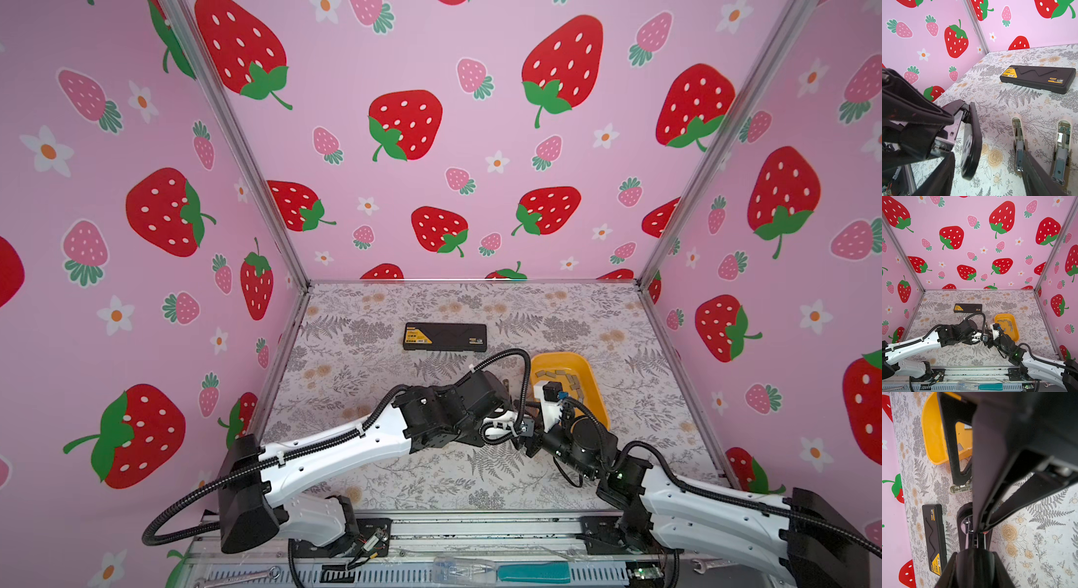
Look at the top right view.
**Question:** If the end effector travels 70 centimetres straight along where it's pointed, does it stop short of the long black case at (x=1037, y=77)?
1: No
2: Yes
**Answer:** 1: No

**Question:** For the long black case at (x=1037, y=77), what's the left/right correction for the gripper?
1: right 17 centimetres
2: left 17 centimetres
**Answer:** 1: right 17 centimetres

